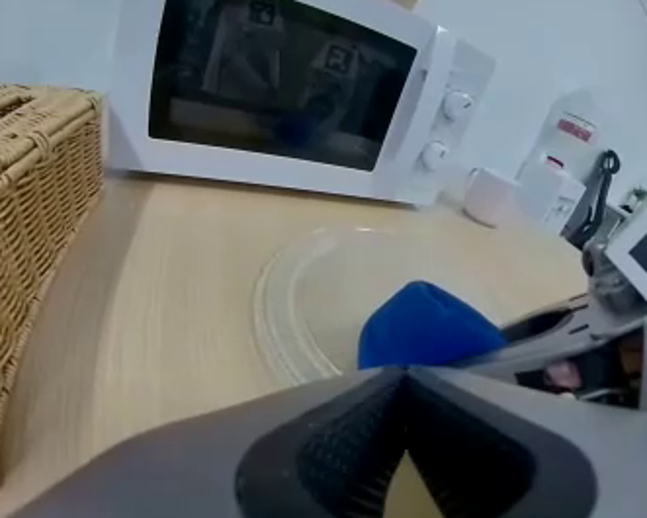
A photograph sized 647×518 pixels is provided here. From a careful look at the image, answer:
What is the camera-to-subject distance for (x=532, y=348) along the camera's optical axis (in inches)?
4.84

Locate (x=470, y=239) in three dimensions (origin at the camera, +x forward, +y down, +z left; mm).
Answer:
(420, -27, -226)

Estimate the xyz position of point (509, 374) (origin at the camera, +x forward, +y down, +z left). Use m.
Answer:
(0.125, 0.061, -0.088)

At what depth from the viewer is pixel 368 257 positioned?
0.317m

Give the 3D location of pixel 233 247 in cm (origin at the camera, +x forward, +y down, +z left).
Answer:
(28.4, -1.0, 8.4)

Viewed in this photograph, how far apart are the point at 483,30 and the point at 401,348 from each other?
1332mm

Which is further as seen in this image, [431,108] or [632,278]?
[431,108]

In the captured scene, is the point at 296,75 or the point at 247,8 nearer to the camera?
the point at 247,8

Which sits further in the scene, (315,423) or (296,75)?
(296,75)

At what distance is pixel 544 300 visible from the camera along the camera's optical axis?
32.3 centimetres

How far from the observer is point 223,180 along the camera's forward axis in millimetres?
377

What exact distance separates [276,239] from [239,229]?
0.128 feet

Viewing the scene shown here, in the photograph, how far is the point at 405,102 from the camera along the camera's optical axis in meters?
0.322

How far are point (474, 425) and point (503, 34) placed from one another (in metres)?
1.458

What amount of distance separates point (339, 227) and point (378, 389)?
0.271 meters

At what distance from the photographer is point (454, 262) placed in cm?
35.0

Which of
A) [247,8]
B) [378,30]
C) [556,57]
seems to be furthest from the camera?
[556,57]

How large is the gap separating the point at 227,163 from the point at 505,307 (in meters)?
0.359

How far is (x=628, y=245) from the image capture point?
75 millimetres

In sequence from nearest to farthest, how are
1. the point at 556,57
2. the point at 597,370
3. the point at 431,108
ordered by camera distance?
the point at 597,370 → the point at 431,108 → the point at 556,57

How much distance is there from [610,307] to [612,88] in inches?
88.66

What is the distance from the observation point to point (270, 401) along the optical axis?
9.2 centimetres

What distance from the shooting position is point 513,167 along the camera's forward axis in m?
1.364
